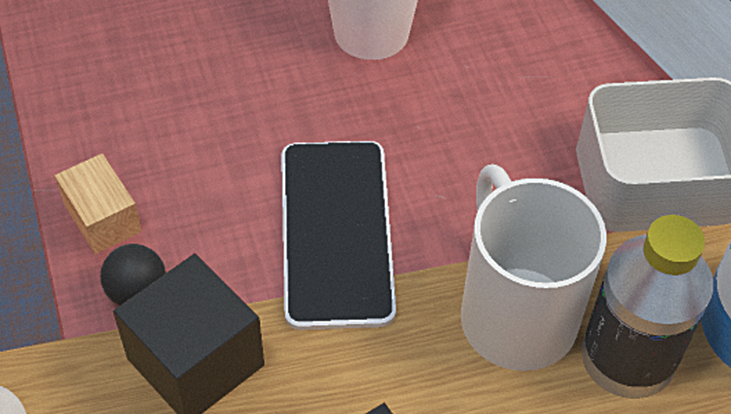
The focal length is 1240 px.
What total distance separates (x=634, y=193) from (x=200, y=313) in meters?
0.281

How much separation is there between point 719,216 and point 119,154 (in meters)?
0.400

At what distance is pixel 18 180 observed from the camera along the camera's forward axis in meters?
1.721

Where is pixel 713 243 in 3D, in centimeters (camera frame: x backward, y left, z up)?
(-80.7, -22.7, -2.3)

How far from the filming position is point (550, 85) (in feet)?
2.897

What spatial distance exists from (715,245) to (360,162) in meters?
0.239

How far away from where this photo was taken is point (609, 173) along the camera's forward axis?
0.771 m

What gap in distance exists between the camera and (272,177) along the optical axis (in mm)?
831

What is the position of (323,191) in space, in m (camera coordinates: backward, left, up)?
(-0.815, 0.028, 0.010)

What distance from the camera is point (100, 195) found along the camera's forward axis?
0.782 m

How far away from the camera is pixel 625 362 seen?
0.709 metres

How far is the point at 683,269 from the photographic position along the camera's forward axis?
0.649 metres

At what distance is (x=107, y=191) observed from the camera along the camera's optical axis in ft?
2.570
